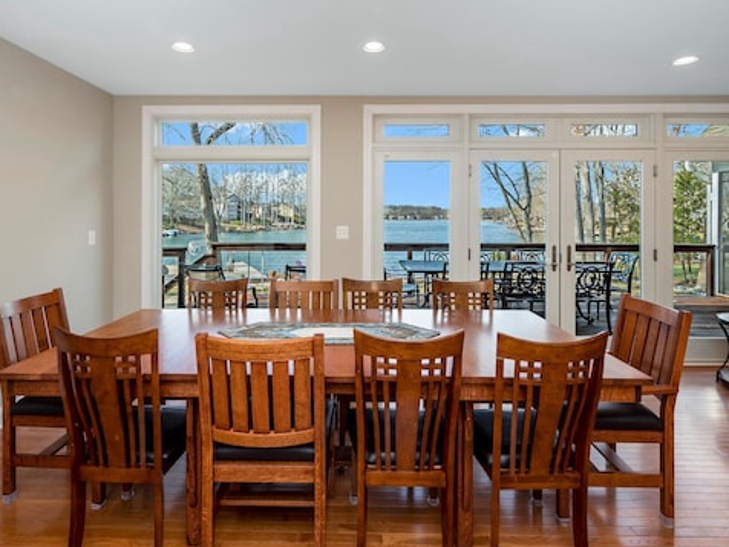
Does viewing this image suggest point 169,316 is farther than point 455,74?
No

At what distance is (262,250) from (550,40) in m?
2.92

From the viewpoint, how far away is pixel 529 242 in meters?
4.30

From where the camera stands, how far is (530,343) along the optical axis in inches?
59.0

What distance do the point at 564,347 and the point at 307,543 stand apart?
1.27m

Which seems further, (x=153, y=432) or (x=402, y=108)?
(x=402, y=108)

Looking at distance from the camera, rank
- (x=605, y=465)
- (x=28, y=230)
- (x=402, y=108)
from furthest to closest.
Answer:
(x=402, y=108), (x=28, y=230), (x=605, y=465)

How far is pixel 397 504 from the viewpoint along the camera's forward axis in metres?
2.13

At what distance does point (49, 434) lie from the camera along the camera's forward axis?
8.97ft

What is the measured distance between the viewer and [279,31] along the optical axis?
8.80 feet

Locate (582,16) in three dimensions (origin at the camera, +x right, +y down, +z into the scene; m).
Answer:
(1.24, -1.47, 2.57)

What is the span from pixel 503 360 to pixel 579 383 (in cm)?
27

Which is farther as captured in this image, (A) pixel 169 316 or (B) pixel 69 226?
(B) pixel 69 226

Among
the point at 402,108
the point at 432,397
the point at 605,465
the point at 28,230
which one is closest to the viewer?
the point at 432,397

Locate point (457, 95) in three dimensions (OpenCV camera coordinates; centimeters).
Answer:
(82, -160, 401)

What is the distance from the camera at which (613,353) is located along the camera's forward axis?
2368 mm

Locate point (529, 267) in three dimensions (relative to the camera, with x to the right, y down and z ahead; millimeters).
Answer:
(1549, -66, 4332)

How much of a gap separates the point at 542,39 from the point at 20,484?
3.86 m

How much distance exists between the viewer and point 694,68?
3.42m

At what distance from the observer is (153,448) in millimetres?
1599

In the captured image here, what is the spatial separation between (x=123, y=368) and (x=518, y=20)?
271cm

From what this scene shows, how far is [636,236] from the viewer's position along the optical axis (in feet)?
14.1

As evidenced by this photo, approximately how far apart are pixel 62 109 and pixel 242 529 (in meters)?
3.25
